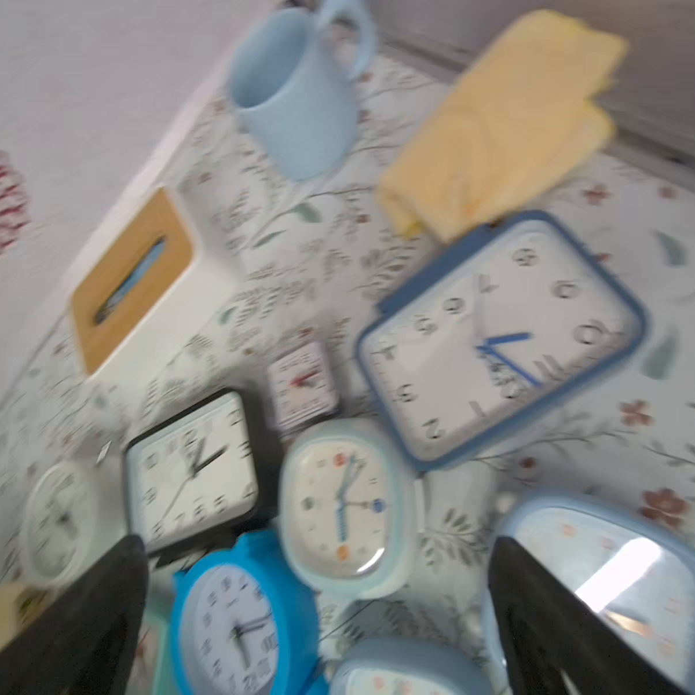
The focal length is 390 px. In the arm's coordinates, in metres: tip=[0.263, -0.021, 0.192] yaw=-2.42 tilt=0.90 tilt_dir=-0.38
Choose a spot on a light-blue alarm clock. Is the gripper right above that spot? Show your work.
Light-blue alarm clock: at (244, 611)
Where the gripper would land: (462, 509)
Offset right in the picture ≈ -0.154 m
Offset up in the picture ≈ -0.069 m
Picture right, in the arm's axes = (cos(yaw), sin(yaw)) = (cos(-2.42), sin(-2.42)) = (-0.751, -0.661)
Picture up, in the arm's axes = (-sin(yaw), cos(yaw)) = (0.661, -0.751)
Move = offset right * picture right + offset up * picture up = -0.154 * (-0.751, -0.661) + (-0.069) * (0.661, -0.751) = (0.070, 0.154) m
New position = tip + move = (0.263, -0.021) + (0.070, 0.154) = (0.333, 0.133) m
Distance to move = sqrt(0.070^2 + 0.154^2) = 0.169 m
Lined up (within 0.02 m)? 0.169 >= 0.02, so no
